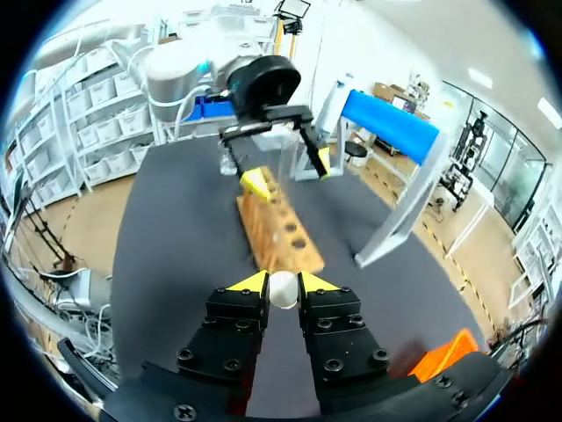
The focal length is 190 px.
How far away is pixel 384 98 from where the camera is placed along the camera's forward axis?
2490 millimetres

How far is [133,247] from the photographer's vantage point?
0.283m

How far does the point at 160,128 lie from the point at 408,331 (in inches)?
83.61

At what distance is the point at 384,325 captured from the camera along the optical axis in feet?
0.760

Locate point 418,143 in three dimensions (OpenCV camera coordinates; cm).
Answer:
(20.7, -9.5, 22.1)

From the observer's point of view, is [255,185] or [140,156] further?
[140,156]

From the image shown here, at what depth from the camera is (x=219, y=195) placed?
428mm

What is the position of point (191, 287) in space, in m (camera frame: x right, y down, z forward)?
(-0.153, 0.136, 0.256)

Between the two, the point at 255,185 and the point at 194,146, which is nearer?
the point at 255,185

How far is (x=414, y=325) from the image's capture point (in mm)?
223

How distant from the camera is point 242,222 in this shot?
0.375 metres

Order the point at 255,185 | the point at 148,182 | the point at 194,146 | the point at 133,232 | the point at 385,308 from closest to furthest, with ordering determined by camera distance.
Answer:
the point at 255,185 → the point at 385,308 → the point at 133,232 → the point at 148,182 → the point at 194,146

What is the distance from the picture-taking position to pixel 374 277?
30.5 cm

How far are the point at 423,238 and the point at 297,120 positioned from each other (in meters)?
1.870

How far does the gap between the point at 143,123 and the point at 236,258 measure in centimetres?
179.3

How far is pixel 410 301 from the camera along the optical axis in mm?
260

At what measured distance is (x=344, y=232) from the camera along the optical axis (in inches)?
15.16

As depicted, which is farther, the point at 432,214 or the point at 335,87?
the point at 432,214

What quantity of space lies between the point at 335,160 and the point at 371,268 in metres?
0.419

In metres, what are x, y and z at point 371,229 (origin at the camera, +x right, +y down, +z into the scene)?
(0.201, 0.057, 0.397)

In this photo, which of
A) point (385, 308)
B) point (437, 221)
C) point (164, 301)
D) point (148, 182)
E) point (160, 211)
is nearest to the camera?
point (164, 301)

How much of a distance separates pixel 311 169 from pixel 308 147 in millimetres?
315

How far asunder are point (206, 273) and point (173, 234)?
120 mm
